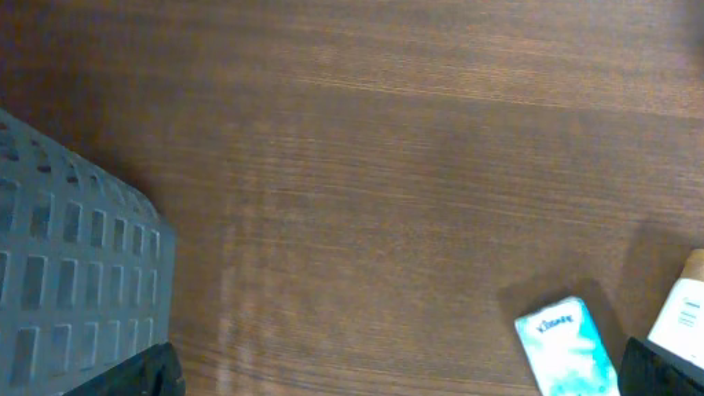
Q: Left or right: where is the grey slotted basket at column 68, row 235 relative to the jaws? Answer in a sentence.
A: Relative to the gripper, the grey slotted basket at column 68, row 235 is on the left.
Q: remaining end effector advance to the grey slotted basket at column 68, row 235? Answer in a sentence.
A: The grey slotted basket at column 68, row 235 lies ahead of the gripper tips, along the gripper axis, by 15.4 cm.
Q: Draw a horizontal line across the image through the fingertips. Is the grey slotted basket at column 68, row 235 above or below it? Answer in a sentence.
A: The grey slotted basket at column 68, row 235 appears above the fingertips in the image.
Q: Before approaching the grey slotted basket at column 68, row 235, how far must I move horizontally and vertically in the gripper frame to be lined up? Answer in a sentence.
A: In the gripper's frame, pointing the fingers straight at the grey slotted basket at column 68, row 235 calls for a shift of 19.7 cm to the left and 5.6 cm down.
